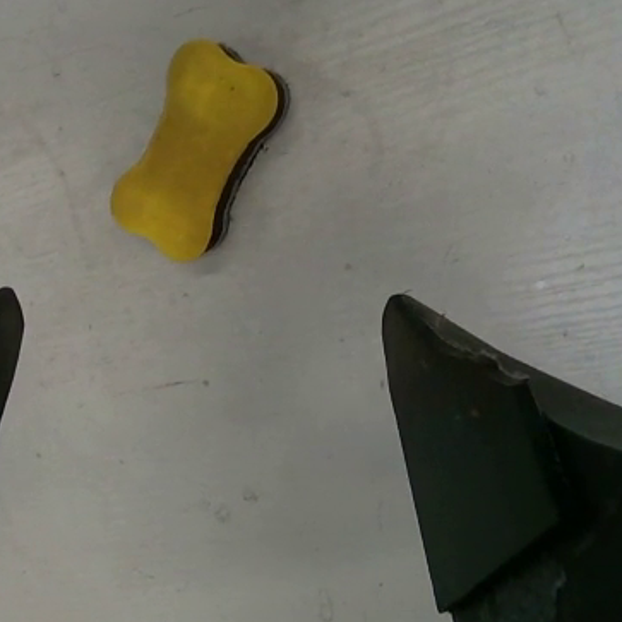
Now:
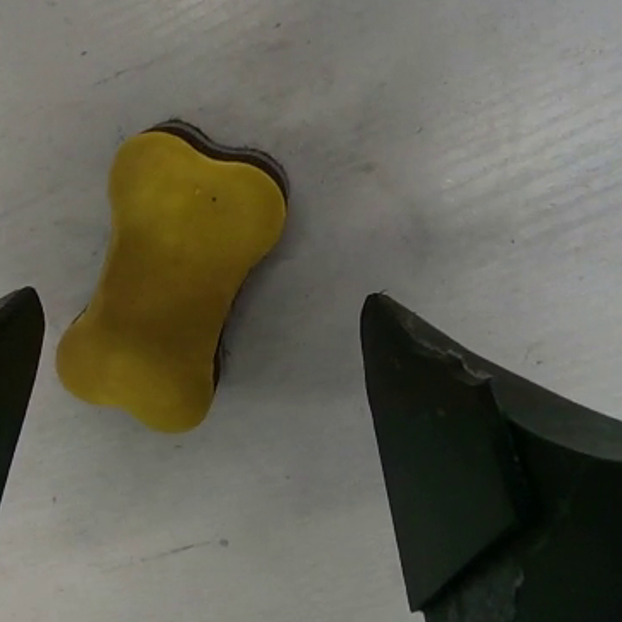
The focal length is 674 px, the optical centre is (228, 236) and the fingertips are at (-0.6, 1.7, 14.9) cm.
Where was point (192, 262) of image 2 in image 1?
[211, 131]
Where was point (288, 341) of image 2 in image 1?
[278, 218]
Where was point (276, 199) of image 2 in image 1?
[272, 91]
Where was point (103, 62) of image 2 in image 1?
[182, 1]
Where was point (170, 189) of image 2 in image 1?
[205, 79]
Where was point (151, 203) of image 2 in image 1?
[191, 87]
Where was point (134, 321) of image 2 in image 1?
[167, 172]
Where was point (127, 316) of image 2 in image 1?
[163, 167]
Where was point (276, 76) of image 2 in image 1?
[292, 22]
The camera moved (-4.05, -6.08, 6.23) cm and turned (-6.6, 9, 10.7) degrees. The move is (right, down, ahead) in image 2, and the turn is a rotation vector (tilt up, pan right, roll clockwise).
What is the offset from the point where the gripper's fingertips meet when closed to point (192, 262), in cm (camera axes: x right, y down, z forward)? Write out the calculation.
Same point in image 1: (211, 131)
Lens distortion: small
Without the rotation = (211, 131) rotated by (6.6, -9, -10.7) degrees = (75, 63)
Disparity in y = 63 - 262 = -199 px
Pixels from centre = 63 - 236 = -173 px
Depth = (focal length * move down - pixels from centre * move ahead) / disparity = (674 * (-6.08) - (-173) * 6.23) / (-199) = (-4097.92 - (-1077.79)) / (-199) = -3020.13 / (-199) = 15.2 cm
Right of the camera = (x - centre x) * depth / focal length = (192 - 228) * 15.2 / 674 = -0.8 cm
Down from the camera = (y - centre y) * depth / focal length = (262 - 236) * 15.2 / 674 = 0.6 cm
Offset = (right, down, depth) - fingertips = (-0.8, 0.6, 15.2) - (-0.6, 1.7, 14.9) = (-0.2, -1.1, 0.3) cm
Is that point where the fingertips would close? maybe
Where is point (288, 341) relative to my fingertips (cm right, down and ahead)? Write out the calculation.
Same point in image 1: (278, 218)
Lens distortion: small
Without the rotation = (278, 218) rotated by (6.6, -9, -10.7) degrees = (161, 141)
Disparity in y = 141 - 341 = -200 px
Pixels from centre = 141 - 236 = -95 px
Depth = (focal length * move down - pixels from centre * move ahead) / disparity = (674 * (-6.08) - (-95) * 6.23) / (-200) = (-4097.92 - (-591.85)) / (-200) = -3506.07 / (-200) = 17.5 cm
Right of the camera = (x - centre x) * depth / focal length = (288 - 228) * 17.5 / 674 = 1.6 cm
Down from the camera = (y - centre y) * depth / focal length = (341 - 236) * 17.5 / 674 = 2.7 cm
Offset = (right, down, depth) - fingertips = (1.6, 2.7, 17.5) - (-0.6, 1.7, 14.9) = (2.2, 1.0, 2.6) cm
Is that point where the fingertips would close? no
